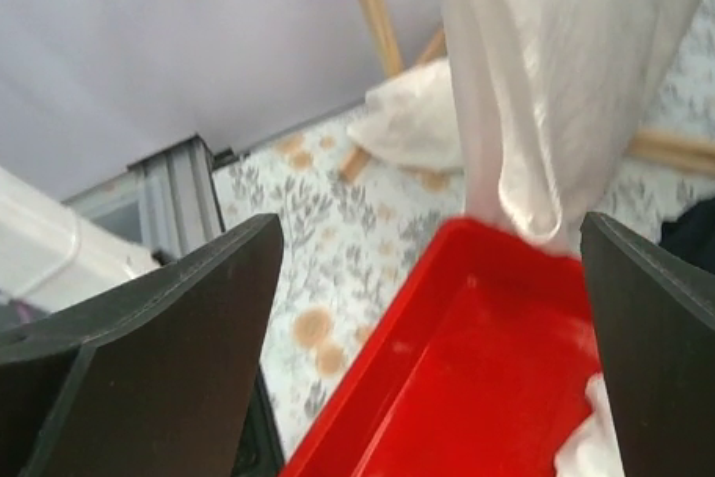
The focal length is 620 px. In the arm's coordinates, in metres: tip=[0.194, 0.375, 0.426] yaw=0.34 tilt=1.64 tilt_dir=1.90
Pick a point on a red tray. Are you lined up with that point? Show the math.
Red tray: pixel (450, 416)
Spot straight below the gripper: below the picture
Offset right in the picture ≈ -0.055 m
Offset up in the picture ≈ 0.105 m
Picture right, in the arm's axes = (cos(yaw), sin(yaw)) = (cos(0.34), sin(0.34)) = (0.943, 0.333)
Picture up, in the arm's axes = (-sin(yaw), cos(yaw)) = (-0.333, 0.943)
Move = offset right × picture right + offset up × picture up = -0.055 × (0.943, 0.333) + 0.105 × (-0.333, 0.943) = (-0.087, 0.081) m
New position = tip + move = (0.194, 0.375) + (-0.087, 0.081) = (0.107, 0.456) m
Length of the move = √((-0.087)² + 0.081²) = 0.119 m
Lined up (within 0.02 m)? 0.119 ≥ 0.02, so no
